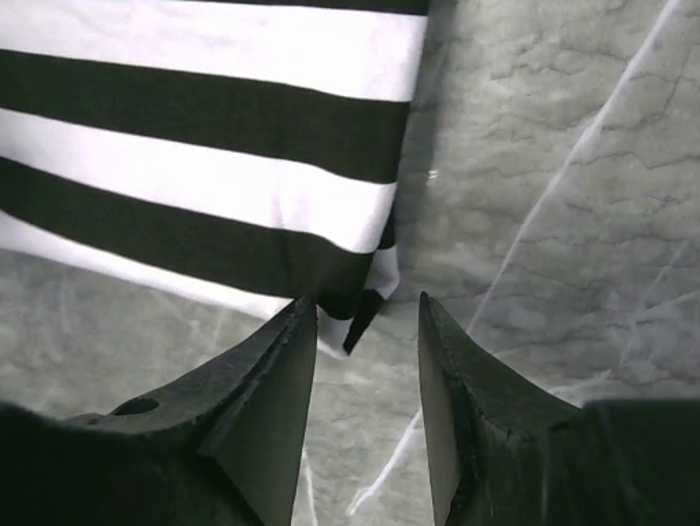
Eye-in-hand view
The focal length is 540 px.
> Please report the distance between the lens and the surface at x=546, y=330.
about 14.7 cm
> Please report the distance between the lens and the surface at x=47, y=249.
about 20.4 cm
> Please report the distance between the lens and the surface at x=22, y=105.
about 18.3 cm
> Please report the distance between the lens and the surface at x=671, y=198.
about 12.0 cm
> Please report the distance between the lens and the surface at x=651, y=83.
about 11.3 cm
